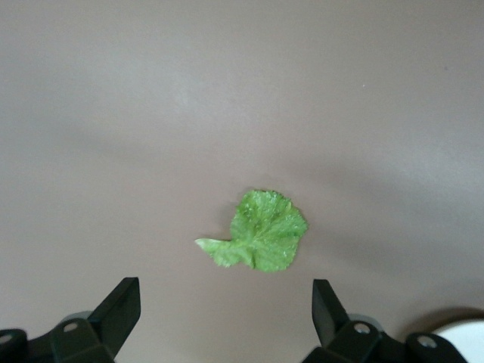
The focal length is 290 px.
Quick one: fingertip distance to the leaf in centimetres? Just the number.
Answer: 28.5
